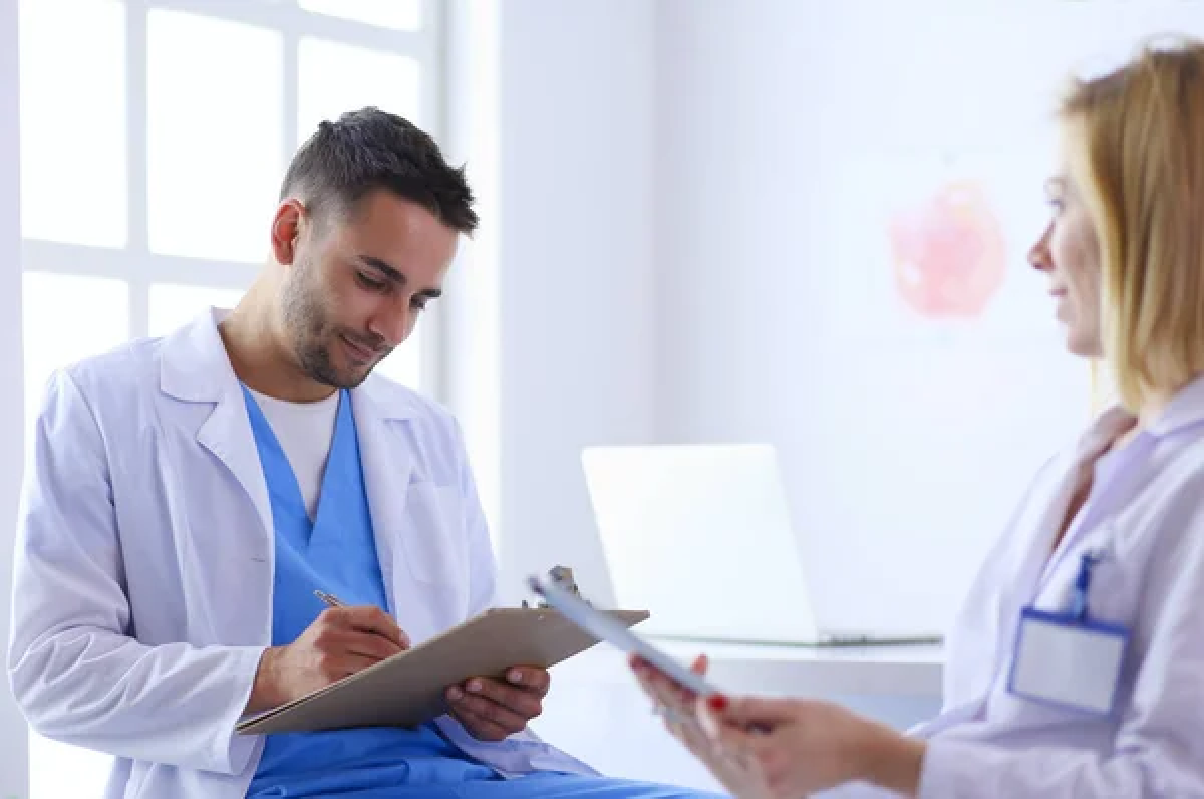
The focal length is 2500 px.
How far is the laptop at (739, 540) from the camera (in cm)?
252.3
